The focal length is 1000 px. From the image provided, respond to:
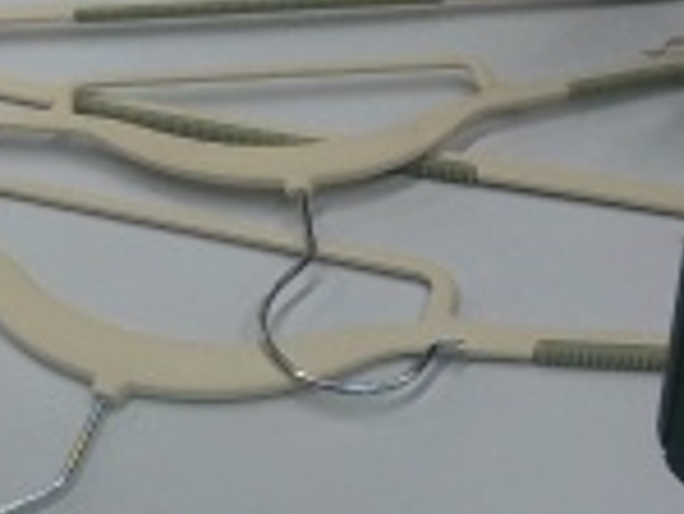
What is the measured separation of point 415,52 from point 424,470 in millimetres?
198

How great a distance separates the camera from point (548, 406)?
0.852ft

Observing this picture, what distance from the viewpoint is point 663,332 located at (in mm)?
280

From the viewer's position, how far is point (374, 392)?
0.260 m

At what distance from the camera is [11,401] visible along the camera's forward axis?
0.816 ft

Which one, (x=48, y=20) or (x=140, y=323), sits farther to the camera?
(x=48, y=20)

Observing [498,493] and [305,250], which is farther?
[305,250]

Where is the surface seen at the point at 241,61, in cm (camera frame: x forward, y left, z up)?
(38.1, 4.0, 7.5)

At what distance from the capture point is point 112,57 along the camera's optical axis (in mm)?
379

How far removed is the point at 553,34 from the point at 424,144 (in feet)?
0.343

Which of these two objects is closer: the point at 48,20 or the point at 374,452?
the point at 374,452

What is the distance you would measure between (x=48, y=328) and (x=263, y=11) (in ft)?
0.620

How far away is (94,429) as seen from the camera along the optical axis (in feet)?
0.801

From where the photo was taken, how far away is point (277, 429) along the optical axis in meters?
0.249

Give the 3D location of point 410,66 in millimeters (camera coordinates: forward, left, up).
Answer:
(380, -25, 72)

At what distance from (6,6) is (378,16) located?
0.157 metres

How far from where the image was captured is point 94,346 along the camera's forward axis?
263mm

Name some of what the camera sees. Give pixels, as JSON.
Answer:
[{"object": "hangers", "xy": [162, 130]}]
